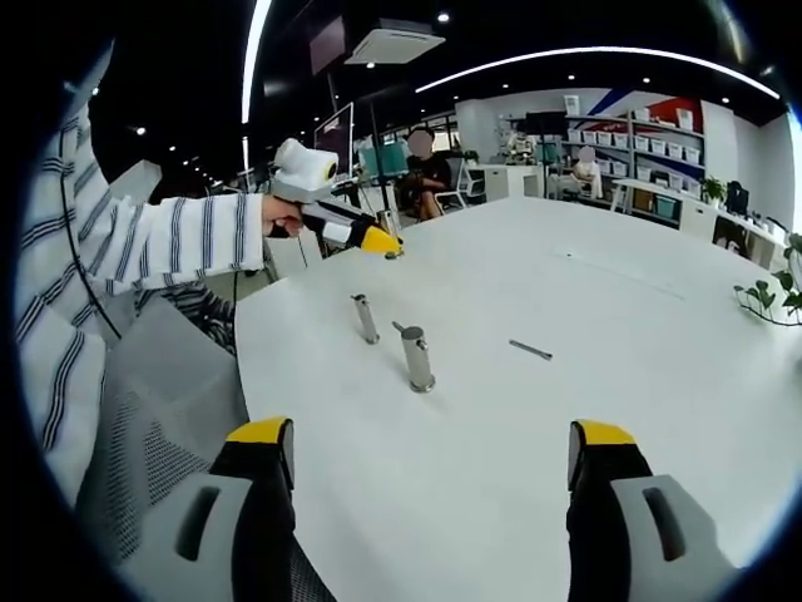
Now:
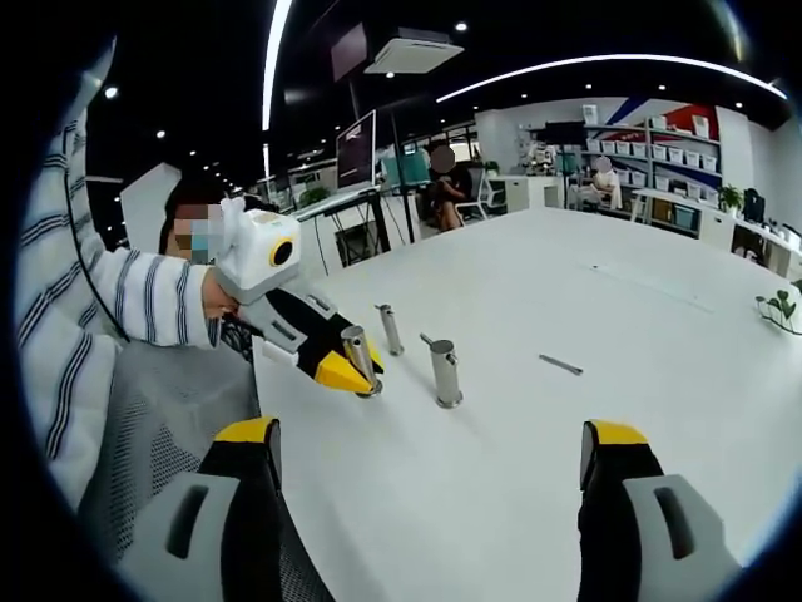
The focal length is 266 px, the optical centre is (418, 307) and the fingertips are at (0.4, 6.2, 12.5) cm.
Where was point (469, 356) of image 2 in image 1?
[441, 342]
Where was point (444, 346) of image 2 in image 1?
[414, 333]
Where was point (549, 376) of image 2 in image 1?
[519, 362]
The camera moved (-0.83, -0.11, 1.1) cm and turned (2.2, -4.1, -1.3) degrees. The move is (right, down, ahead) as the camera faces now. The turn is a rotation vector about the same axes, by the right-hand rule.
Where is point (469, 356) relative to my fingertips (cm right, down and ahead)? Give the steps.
In image 1: (441, 342)
Lens distortion: small
Corrected for the turn = (441, 342) rotated by (-2.2, 4.1, 1.3) degrees = (460, 354)
Parallax in x = 460 - 469 = -9 px, too small to triangulate
Depth ≈ 29.2 cm
Right of the camera ≈ 5.7 cm
Down from the camera ≈ 5.6 cm
From the fingertips = (right, down, depth) - fingertips = (5.7, 5.6, 29.2) - (0.4, 6.2, 12.5) = (5.3, -0.6, 16.7) cm
Would closing now pinch that exact spot? no
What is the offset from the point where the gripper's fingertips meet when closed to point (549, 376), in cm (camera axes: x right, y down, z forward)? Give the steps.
In image 1: (519, 362)
Lens distortion: too large to triangulate
Depth ≈ 23.9 cm
Right of the camera ≈ 13.1 cm
Down from the camera ≈ 7.0 cm
From the fingertips = (right, down, depth) - fingertips = (13.1, 7.0, 23.9) - (0.4, 6.2, 12.5) = (12.7, 0.8, 11.4) cm
Would closing now pinch that exact spot? no
